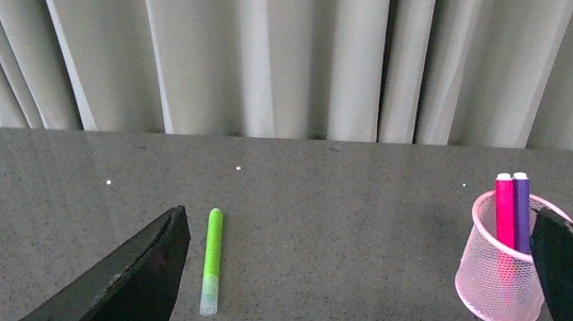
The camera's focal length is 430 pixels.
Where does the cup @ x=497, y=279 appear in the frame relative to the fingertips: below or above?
In the frame, the cup @ x=497, y=279 is below the fingertips.
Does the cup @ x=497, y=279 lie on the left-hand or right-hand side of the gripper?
My answer: right.
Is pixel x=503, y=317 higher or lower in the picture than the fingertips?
Pixel x=503, y=317 is lower in the picture.
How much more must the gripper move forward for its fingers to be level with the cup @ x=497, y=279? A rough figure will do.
Approximately 18 cm.
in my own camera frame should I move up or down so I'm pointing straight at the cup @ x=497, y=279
Go down to aim at the cup @ x=497, y=279.
